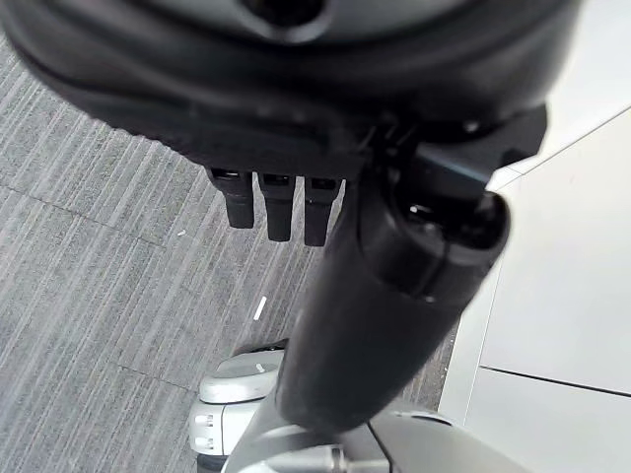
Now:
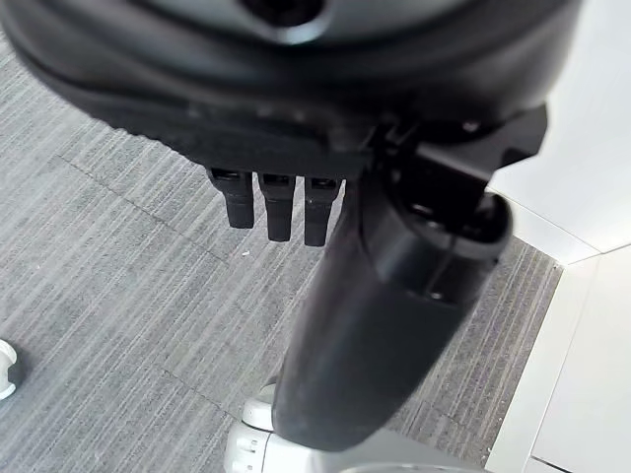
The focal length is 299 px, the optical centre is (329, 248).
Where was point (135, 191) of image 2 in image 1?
[40, 186]
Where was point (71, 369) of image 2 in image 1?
[20, 386]
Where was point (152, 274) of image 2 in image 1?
[82, 273]
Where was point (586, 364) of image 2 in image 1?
[517, 276]
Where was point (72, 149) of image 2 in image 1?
out of view
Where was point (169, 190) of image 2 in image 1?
[79, 179]
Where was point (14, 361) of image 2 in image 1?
out of view
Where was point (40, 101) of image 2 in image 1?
out of view
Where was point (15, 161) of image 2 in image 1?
out of view
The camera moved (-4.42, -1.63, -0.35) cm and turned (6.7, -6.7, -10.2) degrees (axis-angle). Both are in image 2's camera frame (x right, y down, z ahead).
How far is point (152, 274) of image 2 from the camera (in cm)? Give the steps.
Match in image 1: (82, 273)
Lens distortion: small
Corrected for the turn = (82, 273) rotated by (-6.7, 6.7, 10.2) degrees = (131, 267)
Shift in x = 131 - 152 = -21 px
Pixels from centre = 131 - 329 = -198 px
Depth = (focal length * move right - pixels from centre * move ahead) / shift = (299 * (-4.42) - (-198) * (-0.35)) / (-21) = (-1321.58 - 69.3) / (-21) = -1390.88 / (-21) = 66.2 cm
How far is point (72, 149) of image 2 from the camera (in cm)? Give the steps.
Match in image 1: out of view, so can't triangulate
Depth by eye ≈ 71.5 cm
